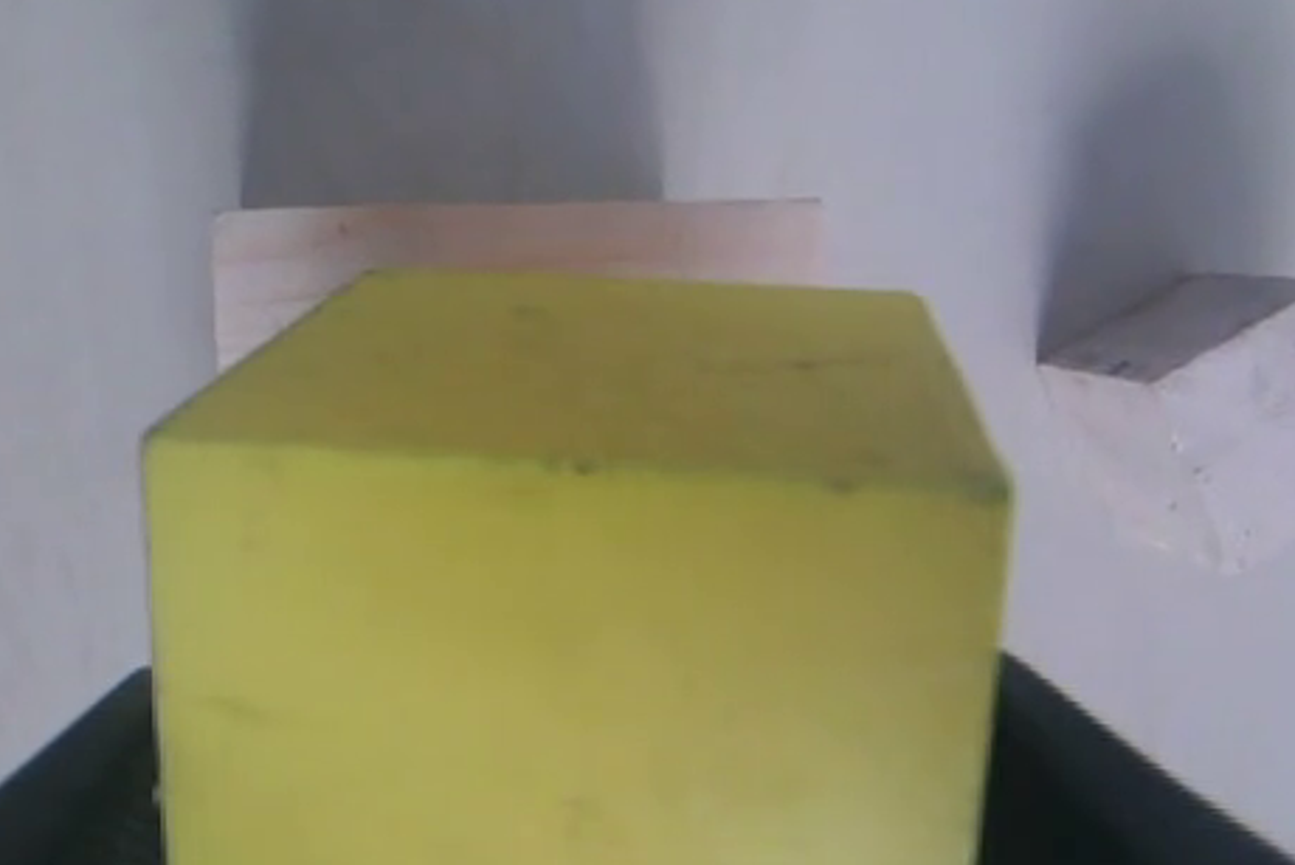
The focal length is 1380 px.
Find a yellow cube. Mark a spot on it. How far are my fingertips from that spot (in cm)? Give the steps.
Where the fingertips would meet: at (570, 765), depth ≈ 12.0 cm
Yellow cube: at (572, 717), depth ≈ 9.7 cm
Forward = object depth - fingertip depth = 9.7 - 12.0 = -2.3 cm
Right of the fingertips ≈ 0.0 cm
Down from the fingertips ≈ -1.0 cm
Straight-line distance = √(forward² + right² + down²) = √((-2.3)² + 0.0² + (-1.0)²) = 2.5 cm
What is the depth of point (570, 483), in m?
0.092
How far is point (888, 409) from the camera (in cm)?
10.7
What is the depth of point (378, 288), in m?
0.149
